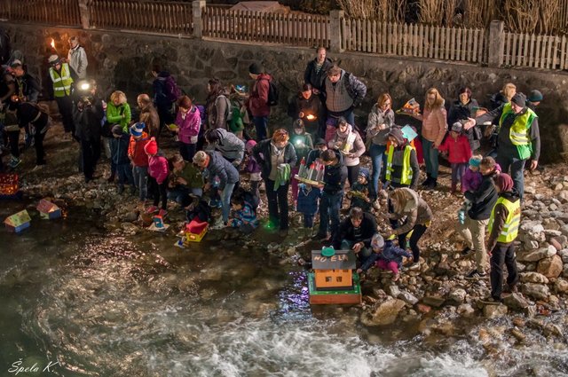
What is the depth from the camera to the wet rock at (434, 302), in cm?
1017.2
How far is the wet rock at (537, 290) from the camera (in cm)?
1010.2
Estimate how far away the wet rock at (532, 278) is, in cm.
1033.6
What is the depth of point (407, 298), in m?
10.285
